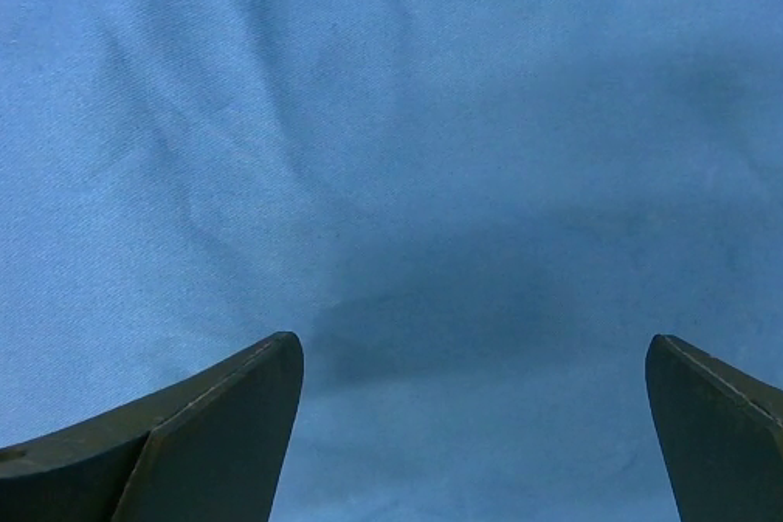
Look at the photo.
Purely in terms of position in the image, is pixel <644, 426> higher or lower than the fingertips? In the image, pixel <644, 426> appears lower than the fingertips.
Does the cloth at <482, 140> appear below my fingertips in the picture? No.
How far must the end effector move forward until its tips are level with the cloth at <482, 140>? I'd say 0.067 metres.
